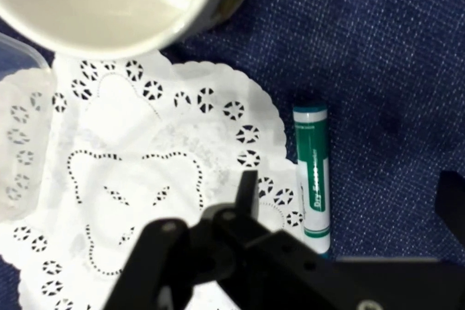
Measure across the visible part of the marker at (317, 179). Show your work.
Physical size ≈ 1.8 cm
Opposite edges: (298, 180), (328, 179)
Size in pixels = √((328 − 298)² + (180 − 179)²) = 30 px
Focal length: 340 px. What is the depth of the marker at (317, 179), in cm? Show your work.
Depth = focal length × physical size ÷ size in pixels = 340 × 1.8 ÷ 30 = 20.4 cm
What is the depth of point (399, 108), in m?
0.195
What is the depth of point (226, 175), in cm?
22.0
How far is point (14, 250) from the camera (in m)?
0.261
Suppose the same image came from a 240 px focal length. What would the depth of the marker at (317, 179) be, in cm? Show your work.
Depth = focal length × physical size ÷ size in pixels = 240 × 1.8 ÷ 30 = 14.4 cm
